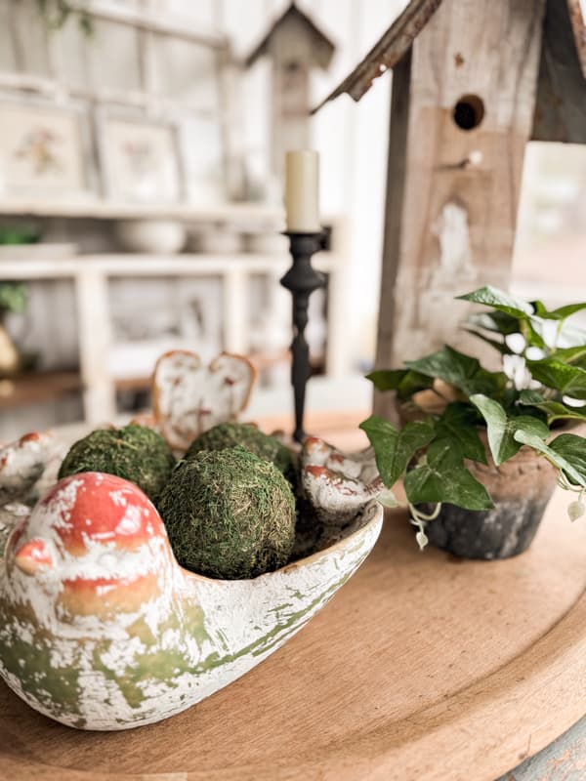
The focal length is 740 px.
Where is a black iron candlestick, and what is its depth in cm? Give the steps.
Position in the image: (302, 294)
Edge pixels: (298, 440), (304, 233)
Span in the image = √((304 - 298)² + (440 - 233)²) = 207 px
Physical span ≈ 19.1 cm
Distance from the camera = focal length · physical span / span in the image = 740 · 19.1 / 207 = 68.3 cm
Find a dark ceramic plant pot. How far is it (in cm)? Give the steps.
Position in the image: (508, 512)
Edge pixels: (449, 551), (551, 466)
Span in the image = √((551 - 449)² + (551 - 466)²) = 133 px
Physical span ≈ 10.9 cm
Distance from the camera = focal length · physical span / span in the image = 740 · 10.9 / 133 = 60.6 cm
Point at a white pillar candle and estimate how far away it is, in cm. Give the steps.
Position in the image: (302, 191)
Edge pixels: (302, 149), (303, 232)
Span in the image = √((303 - 302)² + (232 - 149)²) = 83 px
Physical span ≈ 7.6 cm
Distance from the camera = focal length · physical span / span in the image = 740 · 7.6 / 83 = 67.8 cm
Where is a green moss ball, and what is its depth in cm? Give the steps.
Position in the image: (229, 514)
Edge pixels: (171, 475), (290, 554)
Span in the image = √((290 - 171)² + (554 - 475)²) = 143 px
Physical span ≈ 9.3 cm
Distance from the camera = focal length · physical span / span in the image = 740 · 9.3 / 143 = 48.1 cm
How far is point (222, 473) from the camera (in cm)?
48.4
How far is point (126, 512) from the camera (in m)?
0.418
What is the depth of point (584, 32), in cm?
63.0
